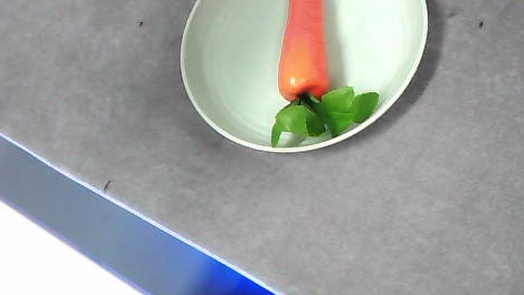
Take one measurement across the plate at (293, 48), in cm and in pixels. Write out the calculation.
Actual size ≈ 19.7 cm
Opposite edges: (181, 48), (422, 48)
Apparent size = 422 − 181 = 241 px
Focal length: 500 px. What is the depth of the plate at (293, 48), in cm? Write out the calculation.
Depth = focal length × actual size / apparent size = 500 × 19.7 / 241 = 40.9 cm
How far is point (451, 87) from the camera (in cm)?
37.4
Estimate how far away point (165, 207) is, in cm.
40.3
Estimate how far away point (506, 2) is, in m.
0.382
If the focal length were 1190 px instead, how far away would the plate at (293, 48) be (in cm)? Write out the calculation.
Depth = focal length × actual size / apparent size = 1190 × 19.7 / 241 = 97.3 cm
